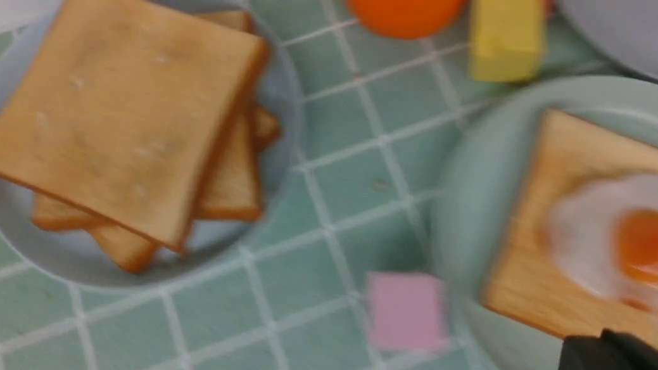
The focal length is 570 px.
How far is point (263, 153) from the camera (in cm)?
32.7
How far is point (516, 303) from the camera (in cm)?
29.1
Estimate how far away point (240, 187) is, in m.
0.29
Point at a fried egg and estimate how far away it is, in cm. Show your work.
Pixel: (636, 230)
Edges: (619, 300), (652, 174)
Apparent span = √((652 - 619)² + (300 - 174)²) = 130 px
Actual span ≈ 6.8 cm
Depth = focal length · actual span / apparent span = 570 · 6.8 / 130 = 29.8 cm
